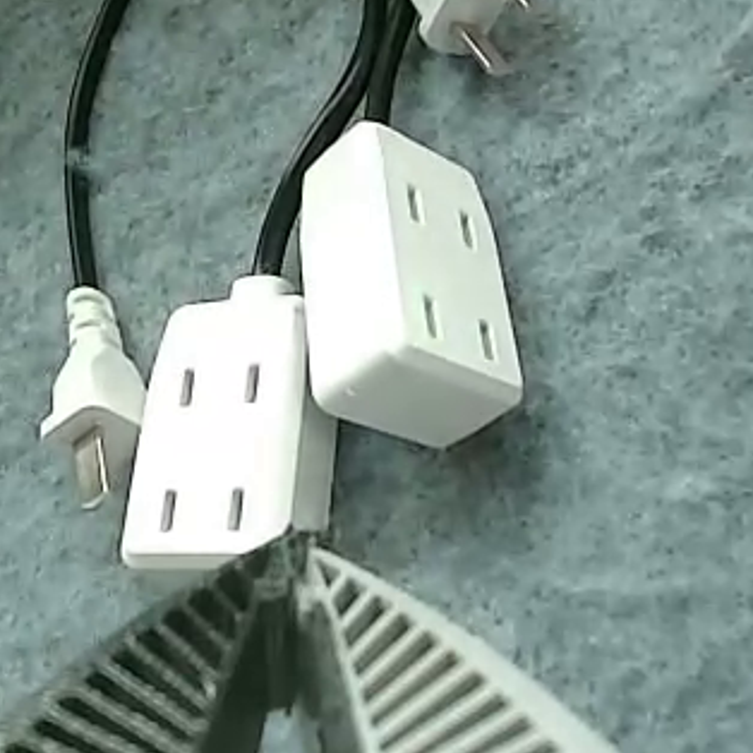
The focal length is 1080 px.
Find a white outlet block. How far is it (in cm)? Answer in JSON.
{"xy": [217, 449], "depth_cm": 17.5}
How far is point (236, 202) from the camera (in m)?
0.219
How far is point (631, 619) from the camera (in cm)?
16.0
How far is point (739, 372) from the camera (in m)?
0.167
